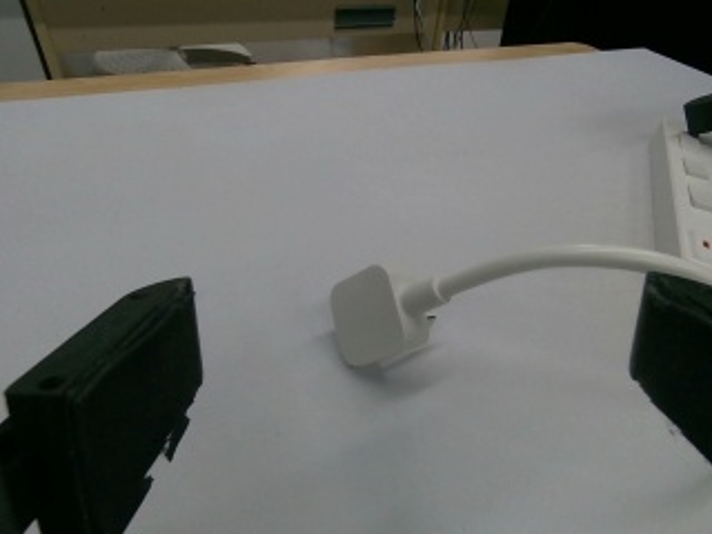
Let me know the depth of the point at (190, 36).
[1] 2.358 metres
[2] 1.352 metres
2
How far back from the lens is the point at (492, 272)?
[1] 0.096 metres
[2] 0.170 metres
[3] 0.055 metres
2
State how much farther from the camera the point at (655, 203) is than the point at (196, 230).
[1] 0.028 metres
[2] 0.049 metres
2
What's the range from the camera to the point at (114, 134)?
[1] 0.163 metres
[2] 0.340 metres
2
